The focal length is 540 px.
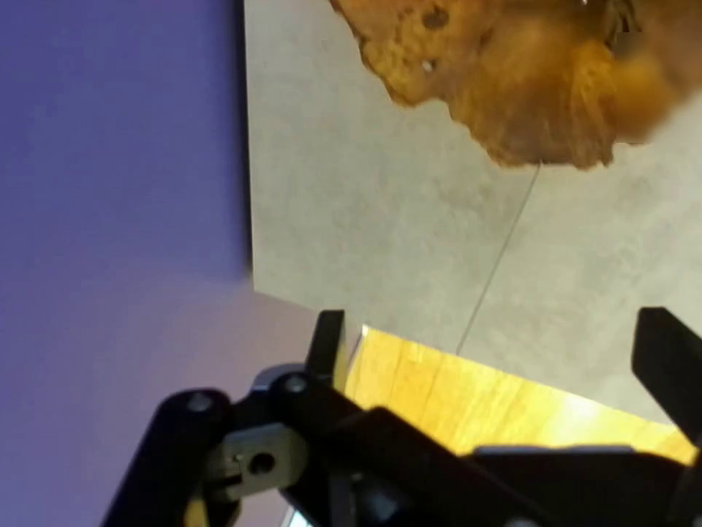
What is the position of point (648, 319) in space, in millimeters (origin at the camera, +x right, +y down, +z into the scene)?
(86, 16, 149)

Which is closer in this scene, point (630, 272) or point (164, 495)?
point (164, 495)

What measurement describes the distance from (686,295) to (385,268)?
0.234 m

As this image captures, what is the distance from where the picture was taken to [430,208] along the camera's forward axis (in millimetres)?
412

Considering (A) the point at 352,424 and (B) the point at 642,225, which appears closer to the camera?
(A) the point at 352,424

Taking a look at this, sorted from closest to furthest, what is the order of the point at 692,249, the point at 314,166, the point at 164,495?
the point at 164,495, the point at 692,249, the point at 314,166

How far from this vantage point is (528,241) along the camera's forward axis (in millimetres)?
398

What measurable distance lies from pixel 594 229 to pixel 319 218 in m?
0.219

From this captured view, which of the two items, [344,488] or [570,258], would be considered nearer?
[344,488]

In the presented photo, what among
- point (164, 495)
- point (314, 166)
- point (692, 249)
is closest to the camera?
point (164, 495)

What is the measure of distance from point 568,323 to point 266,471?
369 mm

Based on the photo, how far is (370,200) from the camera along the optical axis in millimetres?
430

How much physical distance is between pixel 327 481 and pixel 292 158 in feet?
1.169

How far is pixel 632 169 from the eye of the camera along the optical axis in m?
0.335

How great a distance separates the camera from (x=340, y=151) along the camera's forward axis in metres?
0.411

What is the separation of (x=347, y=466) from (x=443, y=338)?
41.0 centimetres

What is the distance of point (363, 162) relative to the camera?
0.410m

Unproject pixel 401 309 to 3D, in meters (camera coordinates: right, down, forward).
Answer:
(0.047, 0.043, 0.493)

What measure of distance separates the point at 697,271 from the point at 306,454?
13.74 inches

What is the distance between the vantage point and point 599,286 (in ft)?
1.303

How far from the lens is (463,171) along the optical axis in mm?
381

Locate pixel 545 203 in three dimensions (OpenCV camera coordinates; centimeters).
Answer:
(13.9, -4.2, 37.3)

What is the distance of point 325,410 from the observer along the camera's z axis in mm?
105
